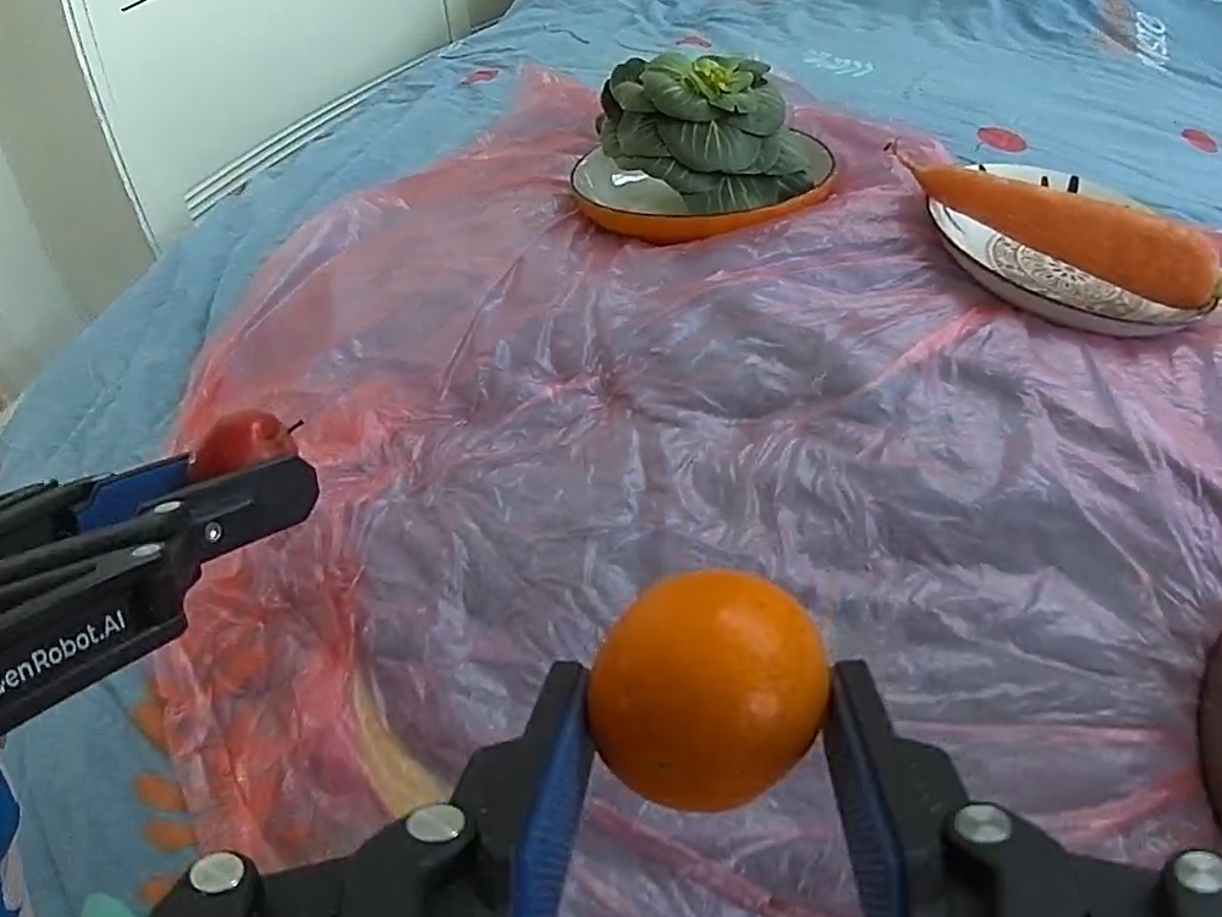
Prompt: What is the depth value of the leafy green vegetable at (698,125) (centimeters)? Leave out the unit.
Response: 41.5

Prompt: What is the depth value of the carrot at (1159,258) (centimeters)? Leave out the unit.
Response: 35.0

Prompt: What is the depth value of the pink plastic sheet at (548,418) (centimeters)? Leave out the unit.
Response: 33.3

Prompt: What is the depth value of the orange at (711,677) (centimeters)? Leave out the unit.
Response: 10.2

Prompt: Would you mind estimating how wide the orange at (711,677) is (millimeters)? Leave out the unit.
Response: 38

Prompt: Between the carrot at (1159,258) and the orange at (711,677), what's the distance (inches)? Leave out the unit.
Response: 15.1

